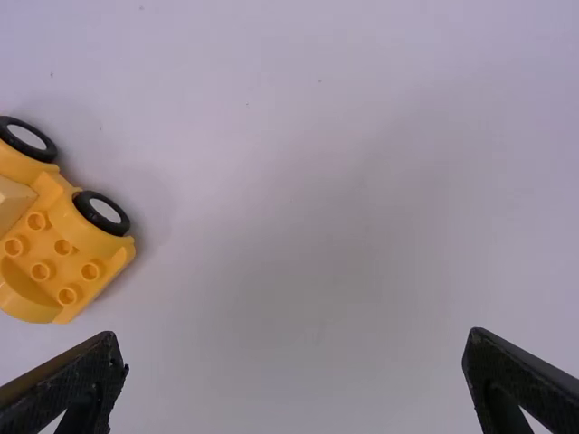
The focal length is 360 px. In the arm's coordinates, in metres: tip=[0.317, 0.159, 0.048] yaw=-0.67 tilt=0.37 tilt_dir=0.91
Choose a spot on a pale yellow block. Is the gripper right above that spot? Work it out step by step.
Pale yellow block: at (16, 196)
Spot straight below the gripper: (294, 275)
Offset right in the image ≈ -0.112 m
Offset up in the image ≈ 0.043 m
Image right, in the arm's axes = (cos(yaw), sin(yaw)) = (cos(-0.67), sin(-0.67)) = (0.784, -0.621)
Image up, in the arm's axes = (-sin(yaw), cos(yaw)) = (0.621, 0.784)
Move = offset right * image right + offset up * image up = -0.112 * (0.784, -0.621) + 0.043 * (0.621, 0.784) = (-0.061, 0.103) m
New position = tip + move = (0.317, 0.159) + (-0.061, 0.103) = (0.256, 0.262) m
Length of the move = sqrt((-0.061)^2 + 0.103^2) = 0.120 m
Lined up (within 0.02 m)? 0.120 >= 0.02, so no
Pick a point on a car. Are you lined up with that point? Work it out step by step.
Car: at (65, 241)
Spot straight below the gripper: (294, 275)
Offset right in the image ≈ -0.101 m
Offset up in the image ≈ 0.022 m
Image right, in the arm's axes = (cos(yaw), sin(yaw)) = (cos(-0.67), sin(-0.67)) = (0.784, -0.621)
Image up, in the arm's axes = (-sin(yaw), cos(yaw)) = (0.621, 0.784)
Move = offset right * image right + offset up * image up = -0.101 * (0.784, -0.621) + 0.022 * (0.621, 0.784) = (-0.066, 0.080) m
New position = tip + move = (0.317, 0.159) + (-0.066, 0.080) = (0.251, 0.239) m
Length of the move = sqrt((-0.066)^2 + 0.080^2) = 0.104 m
Lined up (within 0.02 m)? 0.104 >= 0.02, so no
